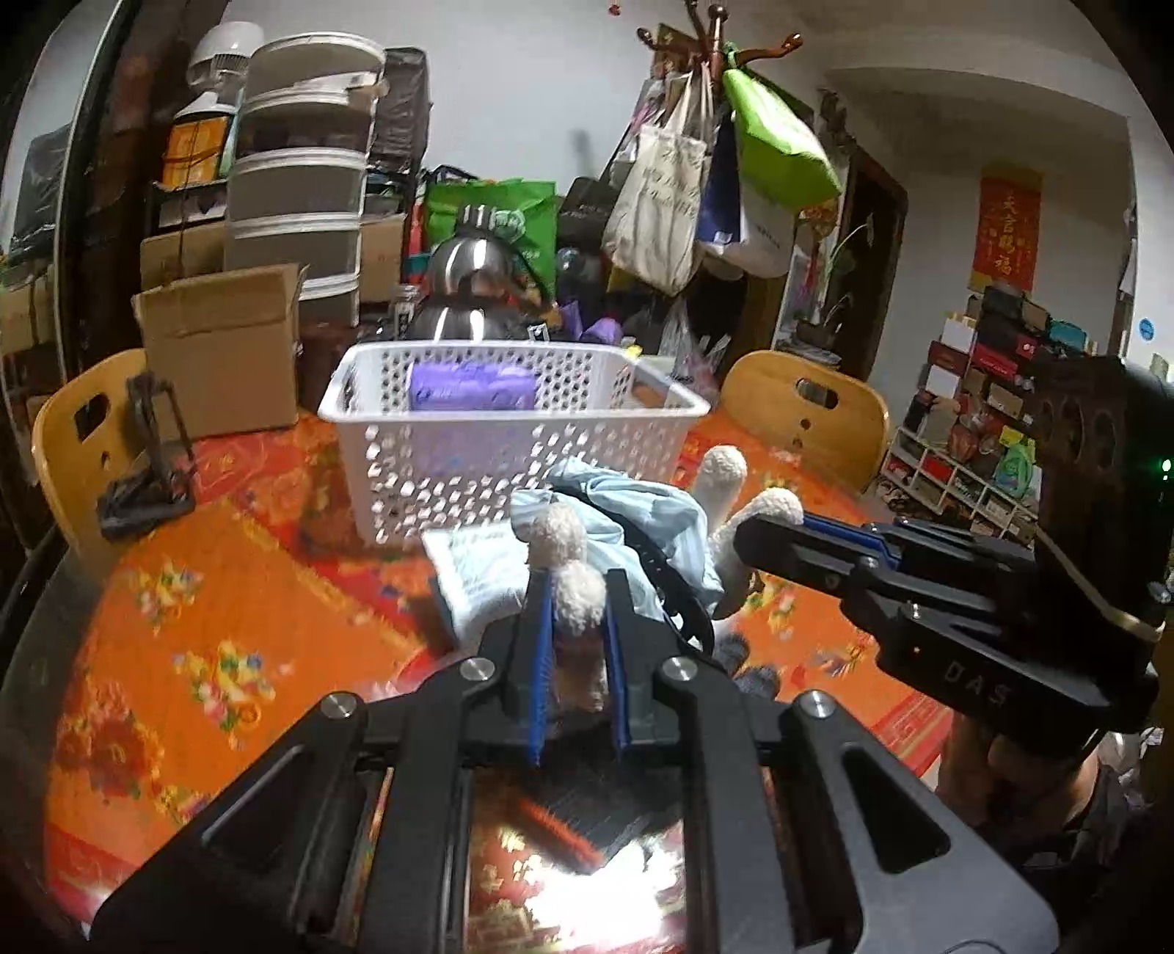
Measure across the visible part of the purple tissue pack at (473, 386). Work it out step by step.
Actual span ≈ 11.8 cm
Edge pixels: (407, 386), (536, 386)
Span in the image = 536 - 407 = 129 px
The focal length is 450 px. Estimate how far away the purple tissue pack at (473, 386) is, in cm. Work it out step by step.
Distance = focal length · actual span / span in the image = 450 · 11.8 / 129 = 41.2 cm
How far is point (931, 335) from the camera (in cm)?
225.0
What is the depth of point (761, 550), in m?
0.142
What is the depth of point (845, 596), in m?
0.114
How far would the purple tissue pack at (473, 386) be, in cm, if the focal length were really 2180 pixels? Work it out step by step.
Distance = focal length · actual span / span in the image = 2180 · 11.8 / 129 = 199.4 cm
